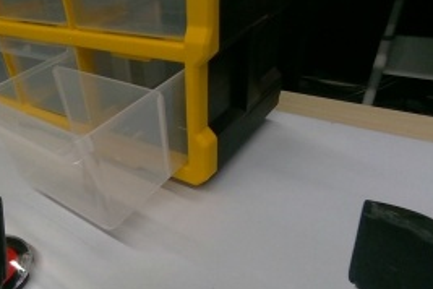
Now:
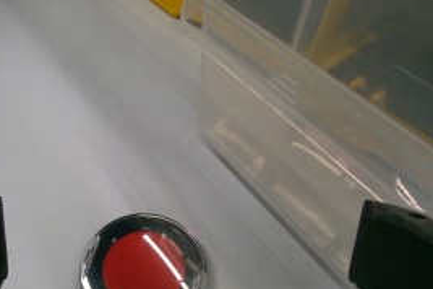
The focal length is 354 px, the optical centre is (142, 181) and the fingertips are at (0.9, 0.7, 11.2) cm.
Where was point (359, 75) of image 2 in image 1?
[125, 126]
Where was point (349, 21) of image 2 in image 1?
[108, 101]
